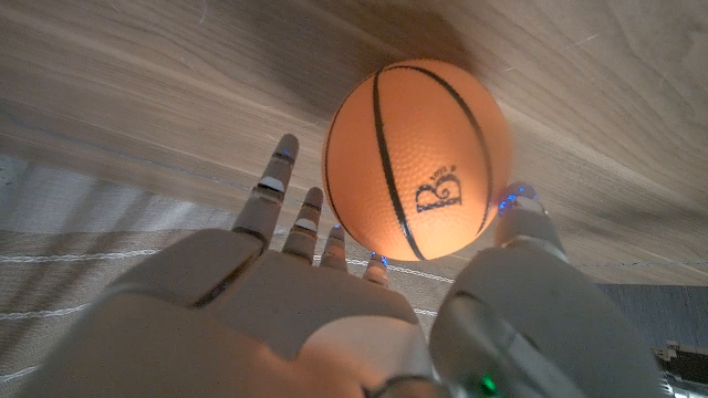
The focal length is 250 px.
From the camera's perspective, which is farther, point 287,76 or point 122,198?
point 122,198

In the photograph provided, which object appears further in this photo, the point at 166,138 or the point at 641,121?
the point at 166,138

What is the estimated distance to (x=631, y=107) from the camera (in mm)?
171

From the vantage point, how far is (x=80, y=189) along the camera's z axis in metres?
0.58

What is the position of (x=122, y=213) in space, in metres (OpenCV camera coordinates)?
(-0.563, 0.013, 0.591)

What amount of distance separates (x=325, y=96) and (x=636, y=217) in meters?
0.39

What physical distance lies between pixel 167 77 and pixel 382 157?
0.23 m

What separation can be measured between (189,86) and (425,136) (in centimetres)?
22.7

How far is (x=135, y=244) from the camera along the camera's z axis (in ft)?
1.94

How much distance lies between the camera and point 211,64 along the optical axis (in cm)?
19.7

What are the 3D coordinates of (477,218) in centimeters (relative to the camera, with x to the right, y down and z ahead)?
(6.0, 0.5, 12.5)

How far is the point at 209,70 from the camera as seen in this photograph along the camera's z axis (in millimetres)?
203

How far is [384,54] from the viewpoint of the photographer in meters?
0.16

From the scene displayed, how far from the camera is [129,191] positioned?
0.61 meters

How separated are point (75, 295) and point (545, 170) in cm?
87.7

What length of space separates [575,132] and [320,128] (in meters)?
0.22

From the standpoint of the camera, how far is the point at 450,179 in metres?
0.12

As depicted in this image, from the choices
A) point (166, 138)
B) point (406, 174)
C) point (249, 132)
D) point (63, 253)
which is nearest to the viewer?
point (406, 174)

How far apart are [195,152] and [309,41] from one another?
10.56 inches

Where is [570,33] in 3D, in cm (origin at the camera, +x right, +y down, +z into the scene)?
(11.7, -8.9, 13.6)

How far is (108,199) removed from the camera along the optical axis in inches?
23.24

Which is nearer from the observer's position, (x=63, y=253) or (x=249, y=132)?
(x=249, y=132)

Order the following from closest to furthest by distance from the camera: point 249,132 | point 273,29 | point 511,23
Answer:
point 511,23
point 273,29
point 249,132
